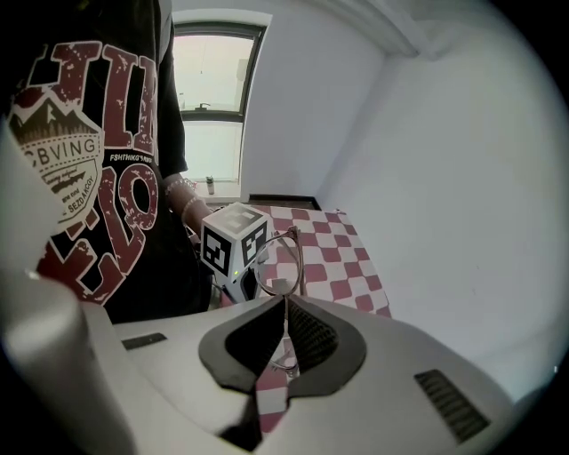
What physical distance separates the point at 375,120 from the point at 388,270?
1.319m

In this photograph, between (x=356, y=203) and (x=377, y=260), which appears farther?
(x=356, y=203)

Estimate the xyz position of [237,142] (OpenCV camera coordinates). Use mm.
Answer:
(-534, -942, 1306)

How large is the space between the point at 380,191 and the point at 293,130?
0.938m

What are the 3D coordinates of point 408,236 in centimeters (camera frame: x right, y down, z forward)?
(88.5, 7.1, 76.7)

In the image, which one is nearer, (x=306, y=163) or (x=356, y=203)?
(x=356, y=203)

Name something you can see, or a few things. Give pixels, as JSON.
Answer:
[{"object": "thin wire-framed glasses", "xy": [281, 264]}]

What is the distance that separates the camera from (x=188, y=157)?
1.246 meters

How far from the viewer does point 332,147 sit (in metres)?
1.311

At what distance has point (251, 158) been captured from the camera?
1208 millimetres

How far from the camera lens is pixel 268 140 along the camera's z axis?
1.110 metres

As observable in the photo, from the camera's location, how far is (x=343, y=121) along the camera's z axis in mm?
1077

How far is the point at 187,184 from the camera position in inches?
8.09

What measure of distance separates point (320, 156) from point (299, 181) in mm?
387

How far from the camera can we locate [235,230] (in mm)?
147

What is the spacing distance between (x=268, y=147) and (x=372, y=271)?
1.276 meters

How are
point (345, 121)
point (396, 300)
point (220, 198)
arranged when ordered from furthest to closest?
1. point (220, 198)
2. point (345, 121)
3. point (396, 300)

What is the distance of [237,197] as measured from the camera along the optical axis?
5.104ft
